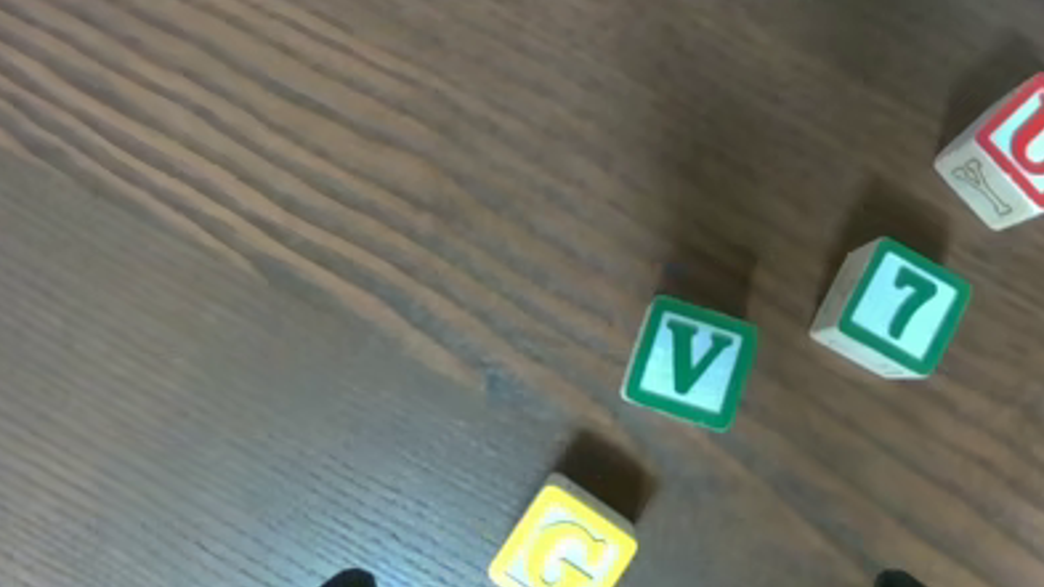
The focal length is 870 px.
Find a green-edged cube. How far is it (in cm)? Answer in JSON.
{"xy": [694, 354], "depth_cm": 23.3}
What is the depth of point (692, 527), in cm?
26.0
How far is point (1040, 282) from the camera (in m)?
0.268
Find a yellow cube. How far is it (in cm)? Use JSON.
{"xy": [569, 551], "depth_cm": 22.9}
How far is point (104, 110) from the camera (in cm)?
26.4
